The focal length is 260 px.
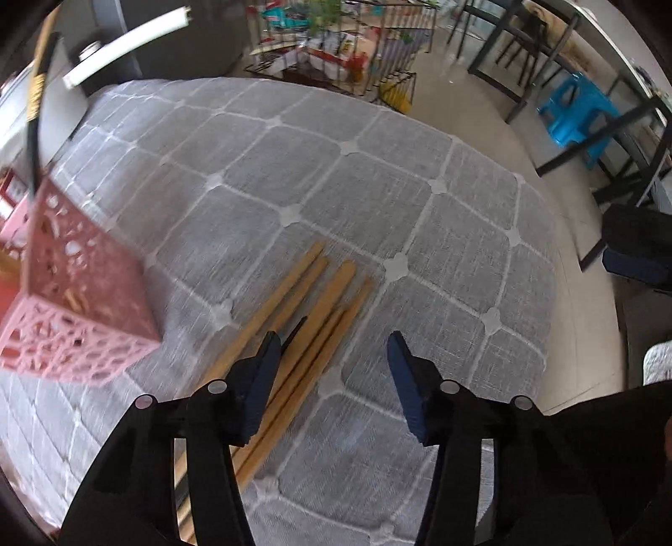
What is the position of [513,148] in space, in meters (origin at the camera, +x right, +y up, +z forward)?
(0.667, 0.474, 0.716)

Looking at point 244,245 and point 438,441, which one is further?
point 244,245

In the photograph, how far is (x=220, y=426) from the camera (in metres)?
0.063

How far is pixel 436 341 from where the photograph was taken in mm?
129

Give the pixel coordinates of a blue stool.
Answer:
(580, 109)

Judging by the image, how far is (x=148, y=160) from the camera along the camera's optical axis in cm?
17.0

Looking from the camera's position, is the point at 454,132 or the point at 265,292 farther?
the point at 454,132

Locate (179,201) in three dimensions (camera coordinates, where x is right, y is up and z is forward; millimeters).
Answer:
(-110, 52, 155)

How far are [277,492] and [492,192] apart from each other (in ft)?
0.810

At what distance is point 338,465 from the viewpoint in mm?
104

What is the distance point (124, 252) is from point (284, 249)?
105 millimetres

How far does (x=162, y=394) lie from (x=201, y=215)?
0.114 m

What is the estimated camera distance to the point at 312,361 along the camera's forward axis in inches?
4.82

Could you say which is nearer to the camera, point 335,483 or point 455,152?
point 335,483

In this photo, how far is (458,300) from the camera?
0.138 meters

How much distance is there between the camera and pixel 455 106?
0.770 metres

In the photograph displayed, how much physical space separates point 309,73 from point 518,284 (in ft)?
1.467

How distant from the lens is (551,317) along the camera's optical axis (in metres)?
0.139

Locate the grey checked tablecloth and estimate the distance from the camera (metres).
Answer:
(378, 202), 0.158 metres

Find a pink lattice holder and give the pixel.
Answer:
(72, 303)
